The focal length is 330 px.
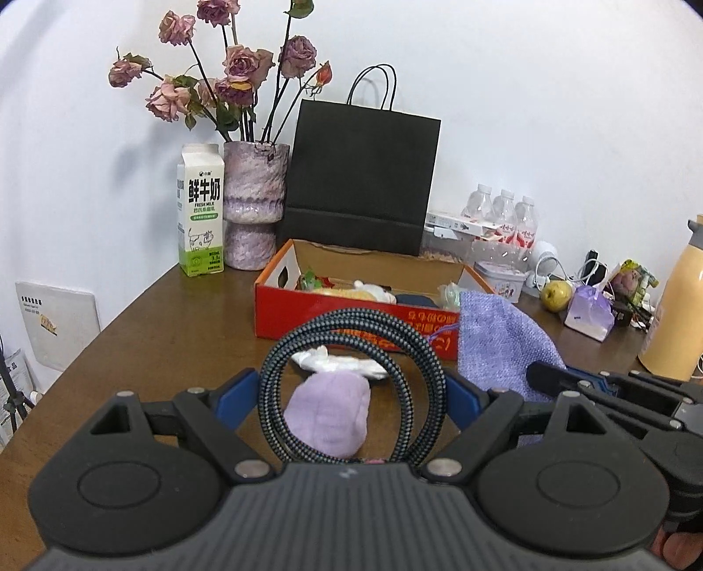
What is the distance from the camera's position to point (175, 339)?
35.9cm

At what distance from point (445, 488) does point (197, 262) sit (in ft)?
1.871

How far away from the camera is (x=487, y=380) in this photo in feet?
0.650

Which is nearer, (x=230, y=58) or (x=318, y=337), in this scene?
(x=318, y=337)

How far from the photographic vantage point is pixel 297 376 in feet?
1.105

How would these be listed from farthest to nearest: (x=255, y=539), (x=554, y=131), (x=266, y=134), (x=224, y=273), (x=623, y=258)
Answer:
(x=623, y=258) > (x=554, y=131) > (x=224, y=273) > (x=266, y=134) > (x=255, y=539)

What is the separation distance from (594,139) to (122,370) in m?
1.079

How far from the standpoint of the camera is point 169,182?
0.628m

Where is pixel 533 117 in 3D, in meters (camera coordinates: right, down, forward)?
(0.436, -0.415, 0.606)

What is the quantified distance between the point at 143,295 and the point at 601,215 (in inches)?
42.84

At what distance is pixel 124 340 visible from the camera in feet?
1.095

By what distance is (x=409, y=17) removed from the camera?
0.513 meters

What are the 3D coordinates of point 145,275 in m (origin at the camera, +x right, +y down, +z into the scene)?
(-0.511, -0.044, 0.707)

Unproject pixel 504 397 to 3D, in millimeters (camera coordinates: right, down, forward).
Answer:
(49, 33, 92)

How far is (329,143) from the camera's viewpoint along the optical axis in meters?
0.525

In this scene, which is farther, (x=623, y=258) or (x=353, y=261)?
(x=623, y=258)

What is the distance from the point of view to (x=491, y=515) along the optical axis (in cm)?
4.3

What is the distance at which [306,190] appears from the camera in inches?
21.77

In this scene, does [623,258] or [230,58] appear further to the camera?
[623,258]

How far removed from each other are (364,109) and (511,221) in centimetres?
41.8

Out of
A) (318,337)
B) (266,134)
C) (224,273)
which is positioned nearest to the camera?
(318,337)

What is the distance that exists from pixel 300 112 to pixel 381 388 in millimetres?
463

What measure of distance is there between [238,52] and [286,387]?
459 millimetres
